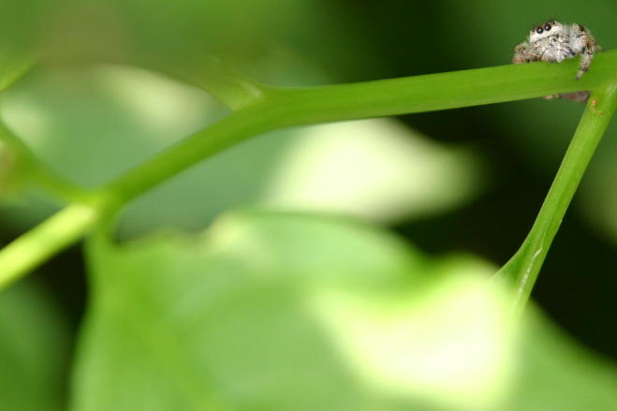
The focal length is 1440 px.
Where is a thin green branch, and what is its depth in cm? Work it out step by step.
Location: (559, 195)
Edges: (514, 313), (615, 84)
Size in pixels = √((615 - 514)² + (313 - 84)²) = 250 px
Actual size ≈ 1.8 cm
Distance = focal length × actual size / size in pixels = 1440 × 1.8 / 250 = 10.4 cm
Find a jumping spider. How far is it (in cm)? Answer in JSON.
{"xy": [559, 49], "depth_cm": 11.8}
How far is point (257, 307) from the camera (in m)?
0.090
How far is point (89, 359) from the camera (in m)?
0.095
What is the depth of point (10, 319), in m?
0.165
